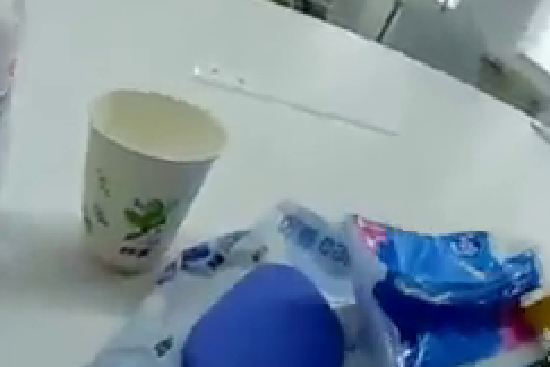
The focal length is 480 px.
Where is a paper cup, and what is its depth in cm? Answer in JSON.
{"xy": [134, 207], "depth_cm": 22.6}
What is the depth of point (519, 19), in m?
2.75
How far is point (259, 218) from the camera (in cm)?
35.5
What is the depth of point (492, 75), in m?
2.78
